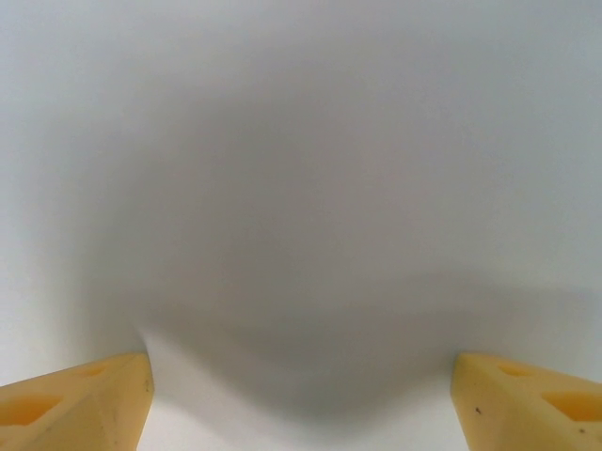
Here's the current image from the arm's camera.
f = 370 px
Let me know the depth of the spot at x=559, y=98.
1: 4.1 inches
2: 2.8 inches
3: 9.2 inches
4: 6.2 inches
2
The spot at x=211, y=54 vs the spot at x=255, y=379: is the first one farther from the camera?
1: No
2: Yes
1
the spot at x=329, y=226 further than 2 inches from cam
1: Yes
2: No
1
